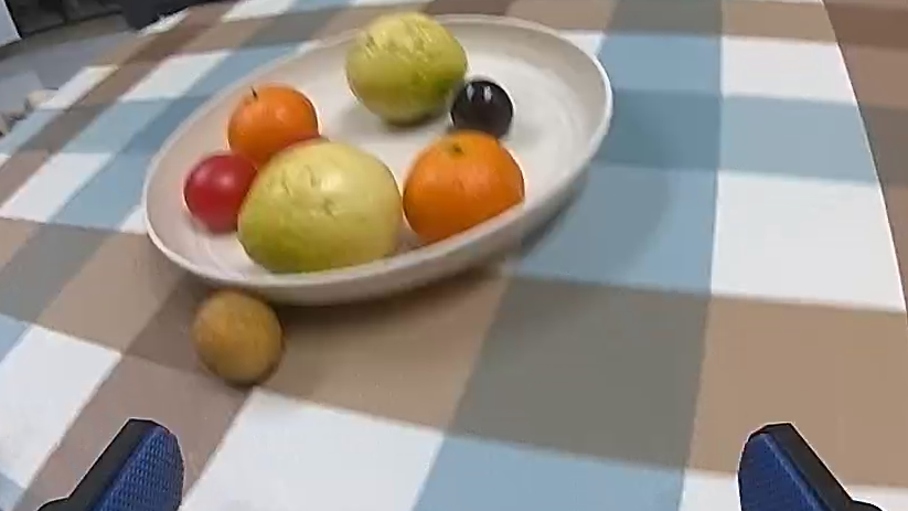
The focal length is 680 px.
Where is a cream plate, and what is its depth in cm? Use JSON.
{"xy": [561, 91], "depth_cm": 29.5}
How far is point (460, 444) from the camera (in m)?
0.179
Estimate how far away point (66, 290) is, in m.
0.270
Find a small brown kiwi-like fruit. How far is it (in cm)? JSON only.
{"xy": [236, 330], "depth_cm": 19.6}
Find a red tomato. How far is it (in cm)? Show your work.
Position in the image: (217, 185)
Opposite edges: (202, 225), (231, 152)
Apparent size = √((231 − 202)² + (225 − 152)²) = 79 px
Actual size ≈ 3.2 cm
Distance = focal length × actual size / apparent size = 680 × 3.2 / 79 = 27.5 cm
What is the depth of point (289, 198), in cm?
20.1
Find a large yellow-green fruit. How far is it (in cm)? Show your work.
Position in the image: (321, 205)
Opposite edges: (243, 206), (401, 206)
Apparent size = 401 − 243 = 158 px
Actual size ≈ 5.1 cm
Distance = focal length × actual size / apparent size = 680 × 5.1 / 158 = 21.9 cm
